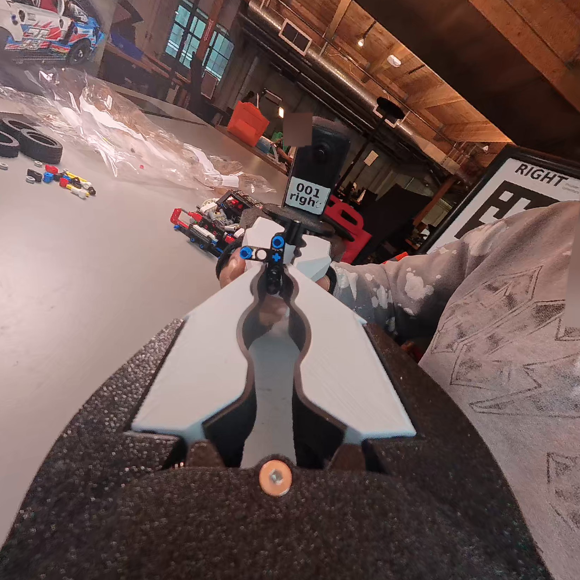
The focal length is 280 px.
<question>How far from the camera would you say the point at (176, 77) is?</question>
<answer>4085 mm</answer>
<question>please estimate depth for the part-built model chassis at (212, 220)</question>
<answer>440 mm</answer>
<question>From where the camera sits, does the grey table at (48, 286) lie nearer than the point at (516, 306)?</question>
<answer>yes</answer>
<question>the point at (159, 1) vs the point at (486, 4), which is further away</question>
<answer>the point at (159, 1)</answer>
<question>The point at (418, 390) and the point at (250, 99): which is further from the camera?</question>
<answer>the point at (250, 99)</answer>
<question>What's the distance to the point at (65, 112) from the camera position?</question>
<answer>437 mm</answer>
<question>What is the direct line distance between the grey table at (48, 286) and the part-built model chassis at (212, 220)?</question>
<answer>259 mm</answer>
